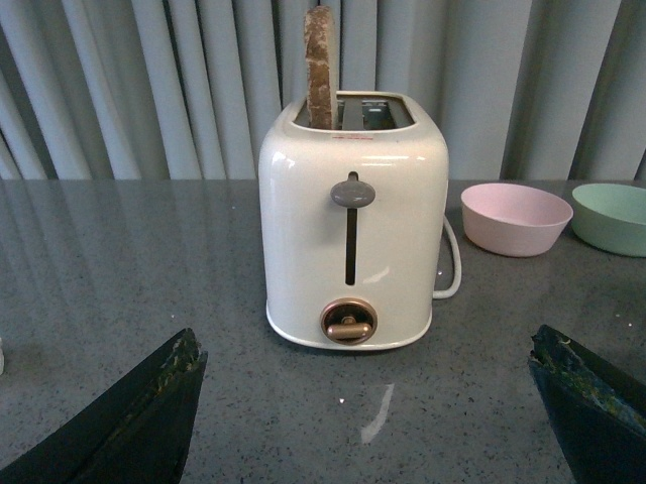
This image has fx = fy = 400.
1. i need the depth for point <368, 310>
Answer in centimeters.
27.0 centimeters
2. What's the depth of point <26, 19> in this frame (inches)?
21.1 inches
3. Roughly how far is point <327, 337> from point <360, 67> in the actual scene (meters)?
0.405 meters
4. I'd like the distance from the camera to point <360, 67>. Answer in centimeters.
54.0 centimeters
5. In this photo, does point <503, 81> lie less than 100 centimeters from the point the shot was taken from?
yes
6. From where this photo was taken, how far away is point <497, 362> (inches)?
11.8 inches
